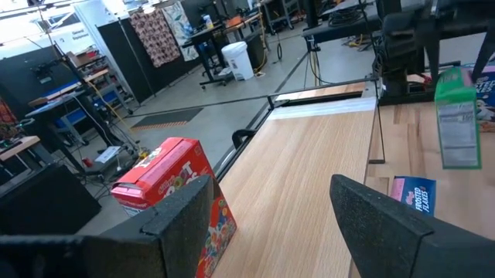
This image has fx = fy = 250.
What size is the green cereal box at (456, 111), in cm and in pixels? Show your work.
True size ≈ 13.9 cm
Edges: (453, 68), (460, 167)
Apparent size = √((460 − 453)² + (167 − 68)²) = 99 px
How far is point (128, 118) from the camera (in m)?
4.70
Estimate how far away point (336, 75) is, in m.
3.14
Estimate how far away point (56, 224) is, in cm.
209.7
